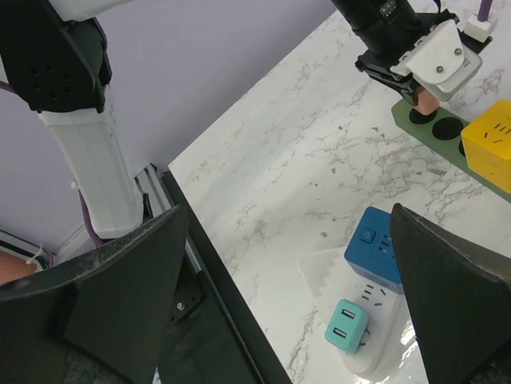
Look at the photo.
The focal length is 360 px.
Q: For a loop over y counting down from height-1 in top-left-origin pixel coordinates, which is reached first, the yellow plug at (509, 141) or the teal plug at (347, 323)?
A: The teal plug
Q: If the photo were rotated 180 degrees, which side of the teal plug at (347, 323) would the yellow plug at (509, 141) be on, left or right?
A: Left
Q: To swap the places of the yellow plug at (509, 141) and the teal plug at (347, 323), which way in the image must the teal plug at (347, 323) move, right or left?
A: Right
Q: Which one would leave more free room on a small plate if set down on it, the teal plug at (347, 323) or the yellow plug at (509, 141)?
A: The teal plug
